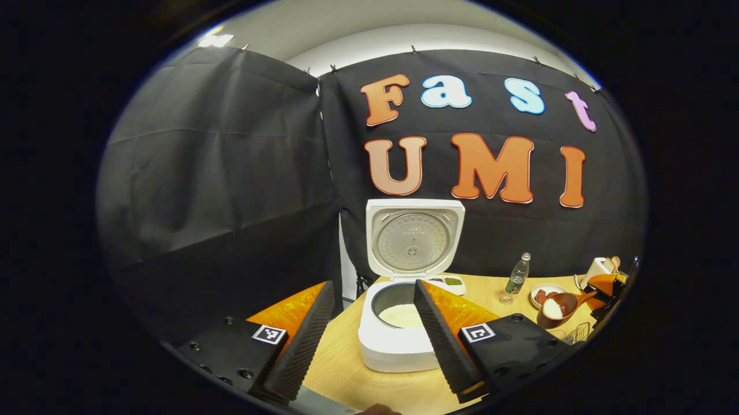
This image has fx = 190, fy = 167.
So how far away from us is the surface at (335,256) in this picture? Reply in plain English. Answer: The depth is 119.5 centimeters.
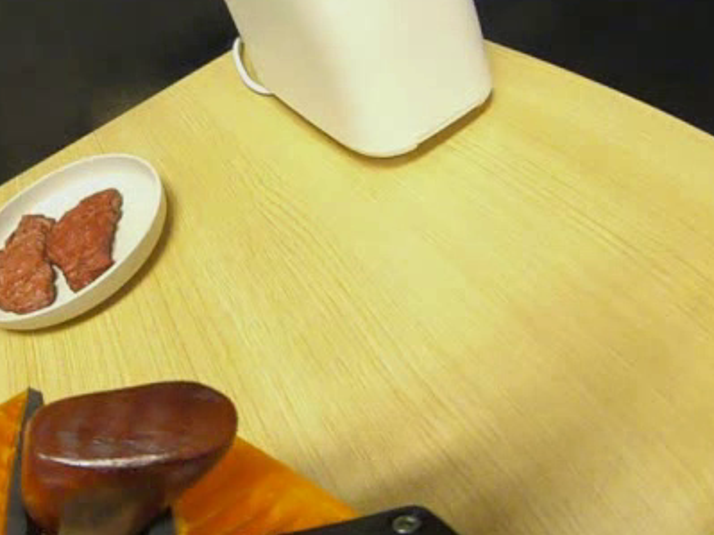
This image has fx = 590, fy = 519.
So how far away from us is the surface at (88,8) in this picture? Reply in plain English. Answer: The depth is 48.5 centimeters.
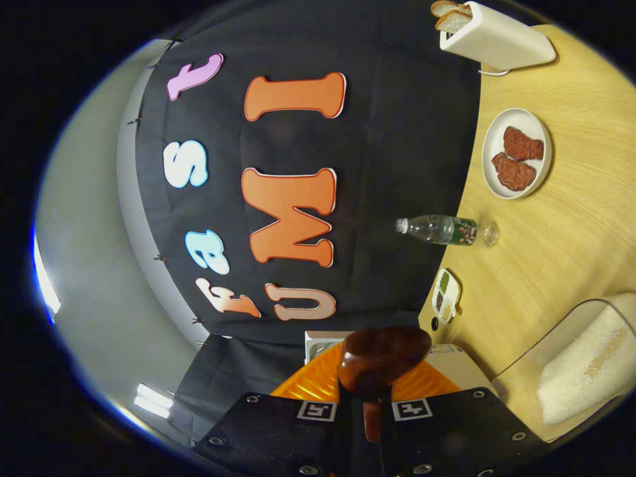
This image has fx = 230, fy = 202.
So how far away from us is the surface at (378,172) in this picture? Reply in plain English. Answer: The depth is 55.7 centimeters.
